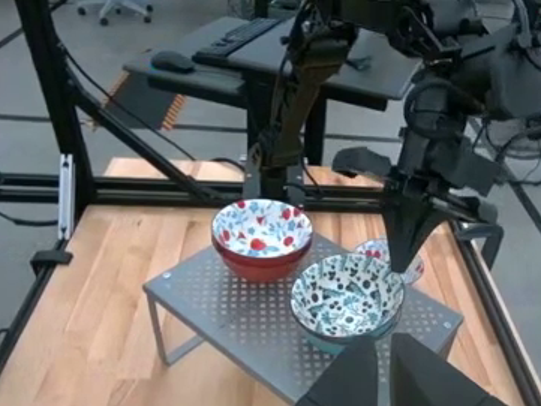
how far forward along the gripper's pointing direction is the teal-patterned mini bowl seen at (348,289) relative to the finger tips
366mm forward.
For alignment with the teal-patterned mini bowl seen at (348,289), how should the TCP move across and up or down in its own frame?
2mm left, then 138mm down.
